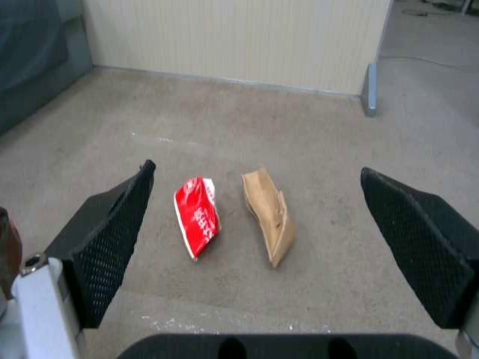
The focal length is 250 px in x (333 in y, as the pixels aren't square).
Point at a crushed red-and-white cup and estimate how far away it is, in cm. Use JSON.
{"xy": [197, 216], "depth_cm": 53.0}
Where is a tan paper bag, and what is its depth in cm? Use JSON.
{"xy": [269, 221], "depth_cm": 53.2}
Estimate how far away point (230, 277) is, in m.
0.481
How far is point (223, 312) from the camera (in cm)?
43.6
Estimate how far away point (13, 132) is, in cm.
78.1
